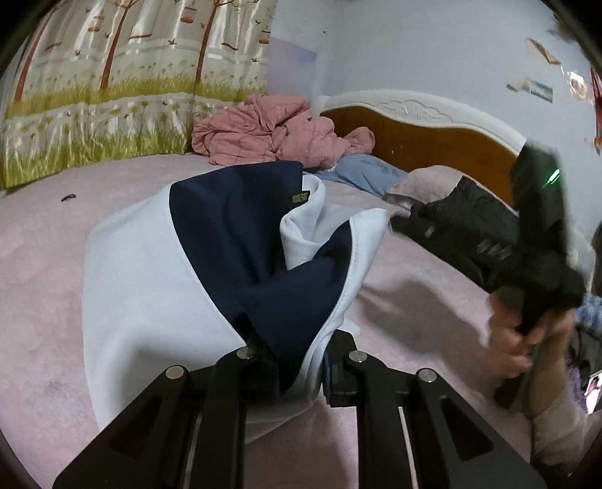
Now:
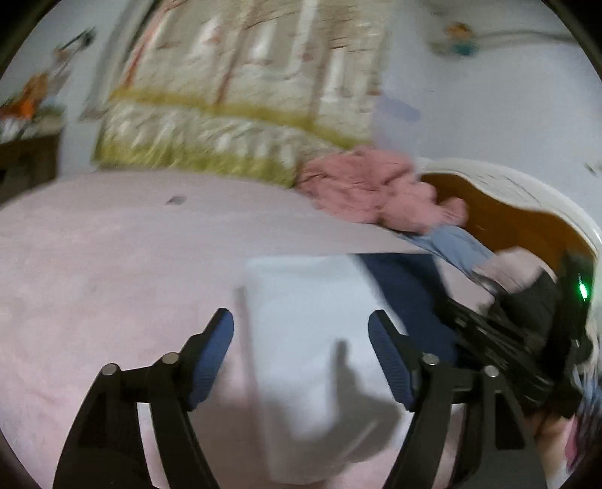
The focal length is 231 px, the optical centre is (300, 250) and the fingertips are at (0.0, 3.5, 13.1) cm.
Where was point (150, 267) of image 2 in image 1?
[42, 268]
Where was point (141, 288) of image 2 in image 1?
[32, 293]
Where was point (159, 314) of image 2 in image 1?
[46, 310]
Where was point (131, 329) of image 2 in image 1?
[25, 335]
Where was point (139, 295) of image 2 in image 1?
[31, 298]
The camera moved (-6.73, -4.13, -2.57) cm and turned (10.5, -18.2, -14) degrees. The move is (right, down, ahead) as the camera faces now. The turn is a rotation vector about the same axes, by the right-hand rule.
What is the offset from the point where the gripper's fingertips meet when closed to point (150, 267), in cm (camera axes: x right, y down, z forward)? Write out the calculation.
Match in image 1: (42, 268)
Lens distortion: too large to triangulate
Depth ≈ 28.2 cm
Right of the camera ≈ -21.6 cm
Down from the camera ≈ 2.4 cm
From the fingertips = (right, down, depth) − fingertips = (-21.6, 2.4, 28.2) − (0.0, 3.5, 13.1) = (-21.6, -1.1, 15.1) cm
Between the fingers? no
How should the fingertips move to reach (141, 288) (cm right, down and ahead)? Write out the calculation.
Match in image 1: (32, 293)
Lens distortion: too large to triangulate
Depth ≈ 23.6 cm
Right of the camera ≈ -19.8 cm
Down from the camera ≈ 4.8 cm
From the fingertips = (right, down, depth) − fingertips = (-19.8, 4.8, 23.6) − (0.0, 3.5, 13.1) = (-19.8, 1.3, 10.5) cm
Between the fingers? no
